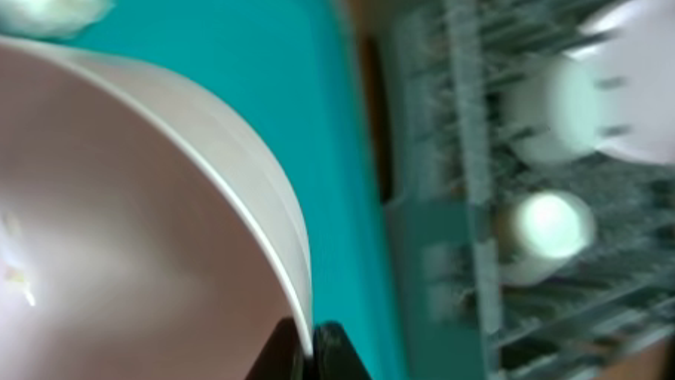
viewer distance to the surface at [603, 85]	55.2 centimeters
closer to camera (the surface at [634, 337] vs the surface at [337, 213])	the surface at [337, 213]
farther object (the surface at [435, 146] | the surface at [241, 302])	the surface at [435, 146]
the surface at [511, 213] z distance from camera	41.2 centimeters
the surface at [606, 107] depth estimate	55.1 centimeters
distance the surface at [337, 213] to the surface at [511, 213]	14.5 centimeters
